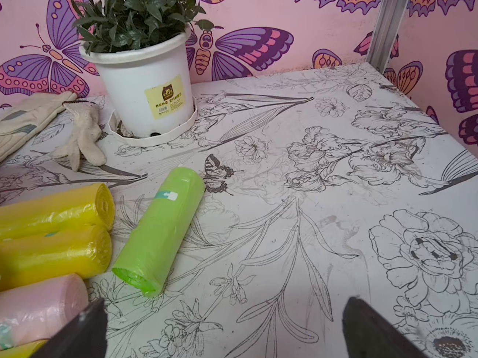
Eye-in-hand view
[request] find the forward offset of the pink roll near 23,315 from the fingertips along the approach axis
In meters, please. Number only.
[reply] 0.071
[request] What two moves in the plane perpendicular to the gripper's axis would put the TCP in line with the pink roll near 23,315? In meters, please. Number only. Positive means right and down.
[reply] -0.169, 0.100
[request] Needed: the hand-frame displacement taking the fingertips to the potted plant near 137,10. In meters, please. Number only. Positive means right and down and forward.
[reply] -0.111, -0.122, 0.293
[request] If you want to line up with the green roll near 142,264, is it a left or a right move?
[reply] left
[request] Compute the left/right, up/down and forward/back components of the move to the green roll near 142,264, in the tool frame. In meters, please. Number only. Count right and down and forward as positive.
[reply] -0.077, 0.080, 0.104
